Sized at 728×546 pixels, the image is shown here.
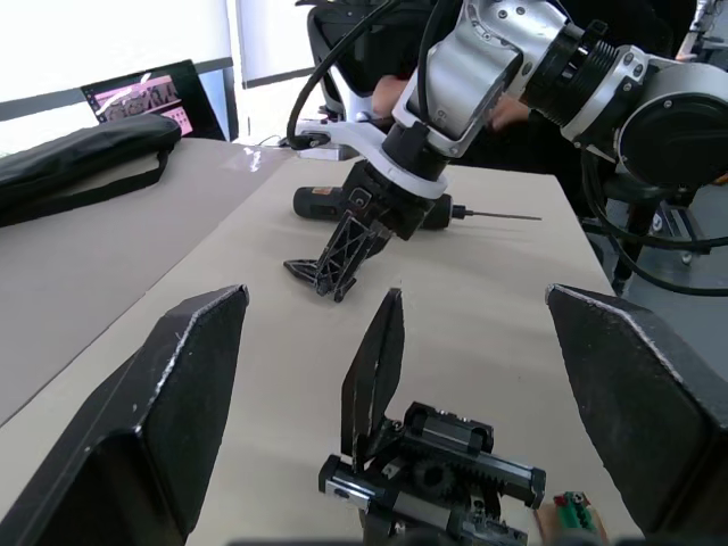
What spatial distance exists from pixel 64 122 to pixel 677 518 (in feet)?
3.348

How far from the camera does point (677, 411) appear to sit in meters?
0.062

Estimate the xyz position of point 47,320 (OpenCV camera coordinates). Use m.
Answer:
(-0.240, 0.037, 0.337)

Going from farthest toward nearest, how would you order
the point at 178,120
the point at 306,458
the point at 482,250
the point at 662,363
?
the point at 178,120 > the point at 482,250 > the point at 306,458 > the point at 662,363

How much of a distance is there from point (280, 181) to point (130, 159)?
0.687ft

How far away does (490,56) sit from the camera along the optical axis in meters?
0.276

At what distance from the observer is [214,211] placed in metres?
0.515

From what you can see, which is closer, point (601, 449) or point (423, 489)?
point (601, 449)

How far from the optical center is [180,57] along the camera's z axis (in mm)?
1121

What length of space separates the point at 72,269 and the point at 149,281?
7.9 cm

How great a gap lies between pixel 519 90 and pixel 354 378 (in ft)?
0.789

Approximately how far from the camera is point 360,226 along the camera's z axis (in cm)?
33.8

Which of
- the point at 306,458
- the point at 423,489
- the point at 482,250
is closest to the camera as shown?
the point at 423,489

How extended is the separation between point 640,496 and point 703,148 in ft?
0.888

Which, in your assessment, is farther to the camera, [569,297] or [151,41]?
[151,41]

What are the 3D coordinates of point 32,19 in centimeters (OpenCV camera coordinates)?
(-58.0, -43.8, 78.2)

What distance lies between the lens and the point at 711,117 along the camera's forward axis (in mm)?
254

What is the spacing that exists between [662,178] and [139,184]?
54.7 centimetres

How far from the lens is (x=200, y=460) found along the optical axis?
74 mm

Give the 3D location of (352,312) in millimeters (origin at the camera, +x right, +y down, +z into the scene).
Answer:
(-10, 33, 355)

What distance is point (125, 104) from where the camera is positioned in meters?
0.864

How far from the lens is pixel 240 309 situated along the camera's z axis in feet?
0.318

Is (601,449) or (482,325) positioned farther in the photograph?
(482,325)
